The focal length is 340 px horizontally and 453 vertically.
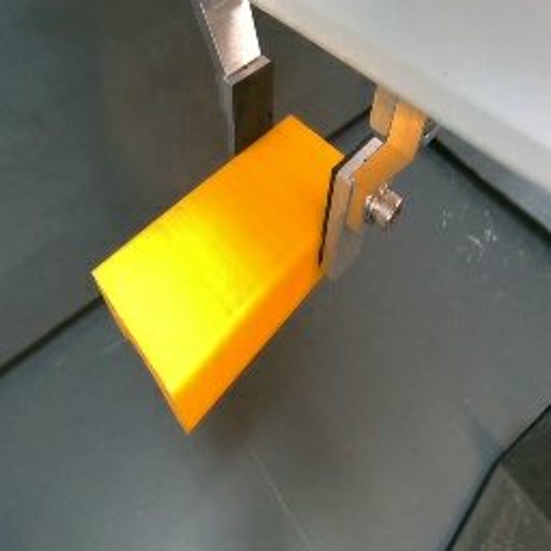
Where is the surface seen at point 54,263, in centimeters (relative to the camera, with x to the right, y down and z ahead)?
(-12.9, -0.6, 20.1)

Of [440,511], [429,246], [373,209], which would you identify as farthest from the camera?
[429,246]

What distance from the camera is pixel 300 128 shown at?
0.520 feet

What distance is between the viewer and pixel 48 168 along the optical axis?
0.640 ft

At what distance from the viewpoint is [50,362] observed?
0.668ft

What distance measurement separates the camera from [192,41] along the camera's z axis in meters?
0.229

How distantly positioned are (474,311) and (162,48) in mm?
250

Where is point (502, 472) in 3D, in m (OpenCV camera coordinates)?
(0.127, 0.079, 0.181)

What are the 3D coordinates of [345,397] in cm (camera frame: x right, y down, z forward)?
(4.6, 5.4, 20.3)

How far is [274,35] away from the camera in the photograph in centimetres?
25.8

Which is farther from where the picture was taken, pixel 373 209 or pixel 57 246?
pixel 57 246

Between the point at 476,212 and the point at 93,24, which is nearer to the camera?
the point at 93,24

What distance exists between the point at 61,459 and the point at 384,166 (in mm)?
194

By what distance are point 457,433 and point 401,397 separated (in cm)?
3.4

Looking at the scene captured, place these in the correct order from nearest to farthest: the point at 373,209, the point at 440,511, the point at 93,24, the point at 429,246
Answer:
1. the point at 373,209
2. the point at 440,511
3. the point at 93,24
4. the point at 429,246

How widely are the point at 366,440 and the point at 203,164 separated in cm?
17.3

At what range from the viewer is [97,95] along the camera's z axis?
204 mm

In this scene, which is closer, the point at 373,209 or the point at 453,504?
the point at 373,209

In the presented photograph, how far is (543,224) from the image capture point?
0.257 meters

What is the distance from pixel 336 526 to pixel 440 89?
16.5cm

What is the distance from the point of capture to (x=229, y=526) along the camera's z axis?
17.1 centimetres

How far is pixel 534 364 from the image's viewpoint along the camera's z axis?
0.217m
